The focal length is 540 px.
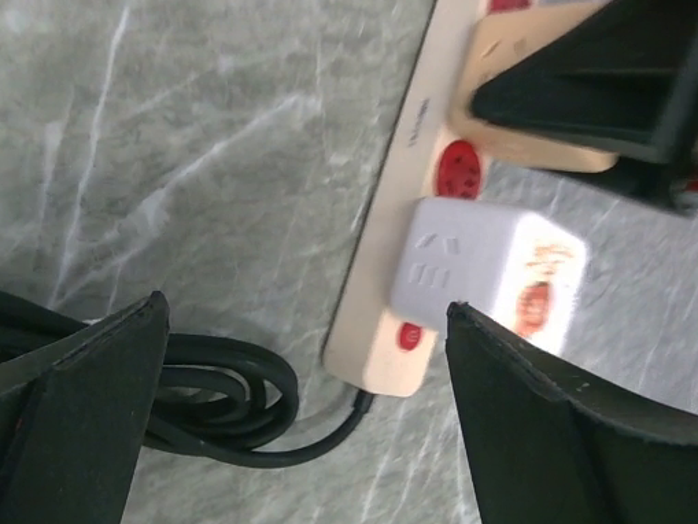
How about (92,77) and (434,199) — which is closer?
(92,77)

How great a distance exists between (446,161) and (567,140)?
0.064 m

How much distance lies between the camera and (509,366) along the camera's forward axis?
10.1 centimetres

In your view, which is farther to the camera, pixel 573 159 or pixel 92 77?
pixel 573 159

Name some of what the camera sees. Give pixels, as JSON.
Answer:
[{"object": "thin black cord", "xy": [206, 394]}]

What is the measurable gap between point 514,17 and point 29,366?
8.85 inches

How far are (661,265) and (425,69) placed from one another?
1.145ft

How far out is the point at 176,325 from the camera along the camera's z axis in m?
0.221

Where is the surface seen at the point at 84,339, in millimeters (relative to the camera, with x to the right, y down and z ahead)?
(-54, 16, 108)

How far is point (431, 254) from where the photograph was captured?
221mm

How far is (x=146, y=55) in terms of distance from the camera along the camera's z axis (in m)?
0.196

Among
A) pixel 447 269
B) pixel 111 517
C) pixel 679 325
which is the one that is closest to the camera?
pixel 111 517

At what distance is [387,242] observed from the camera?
0.255m

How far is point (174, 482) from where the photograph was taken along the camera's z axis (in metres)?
0.233

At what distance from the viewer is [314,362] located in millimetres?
269

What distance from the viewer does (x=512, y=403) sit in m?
0.099

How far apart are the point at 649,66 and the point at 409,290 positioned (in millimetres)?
117

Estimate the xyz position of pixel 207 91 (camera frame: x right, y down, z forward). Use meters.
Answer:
(-0.057, -0.069, 0.213)
